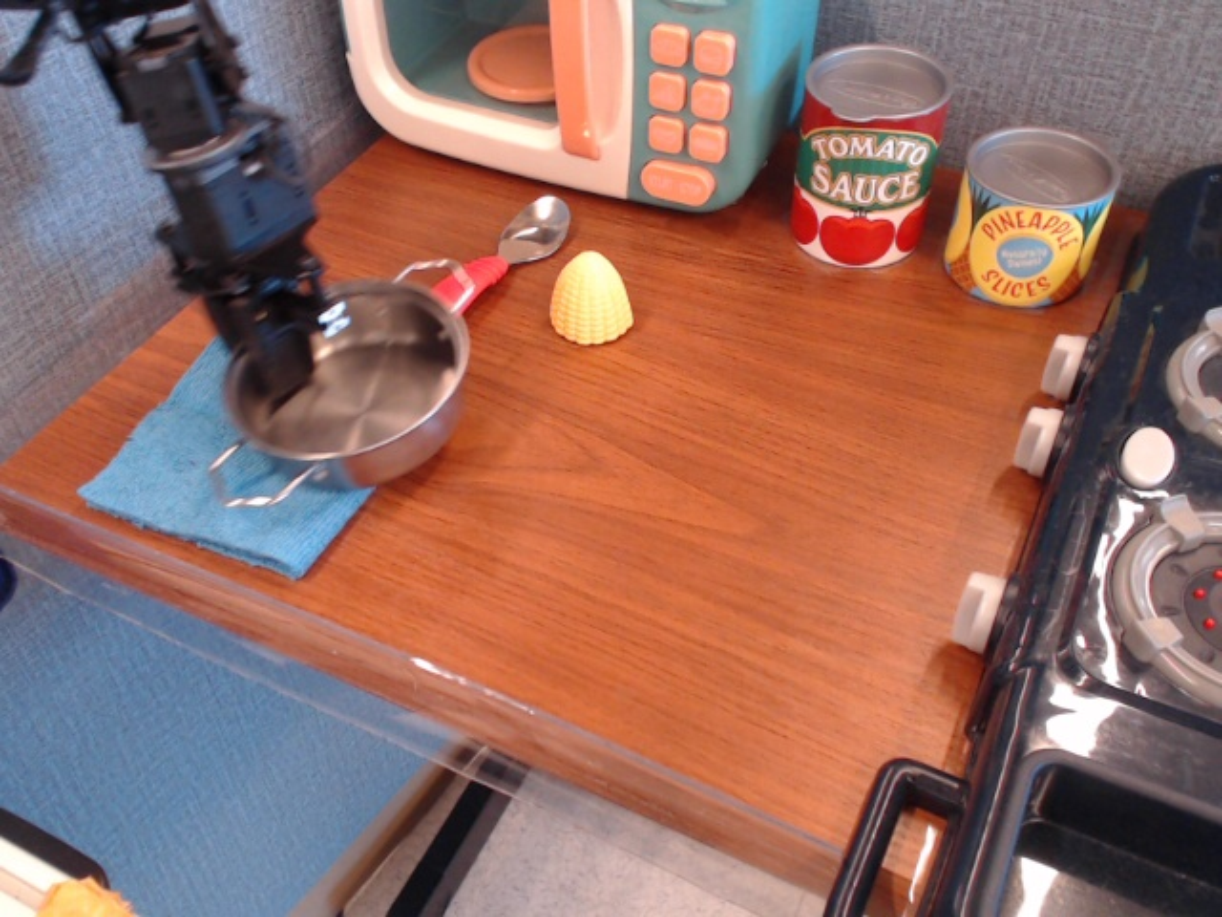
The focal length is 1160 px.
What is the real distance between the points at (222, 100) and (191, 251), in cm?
6.4
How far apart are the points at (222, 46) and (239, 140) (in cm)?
3.3
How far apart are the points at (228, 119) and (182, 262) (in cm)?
8.0
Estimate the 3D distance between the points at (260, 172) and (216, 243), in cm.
3.3
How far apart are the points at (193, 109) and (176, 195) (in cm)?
3.9
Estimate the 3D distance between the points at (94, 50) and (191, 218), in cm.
6.9
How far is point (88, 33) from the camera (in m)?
0.408
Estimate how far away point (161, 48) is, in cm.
42.6
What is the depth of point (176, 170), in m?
0.430
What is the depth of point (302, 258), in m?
0.450
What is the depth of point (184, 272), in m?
0.501
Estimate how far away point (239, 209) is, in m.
0.452
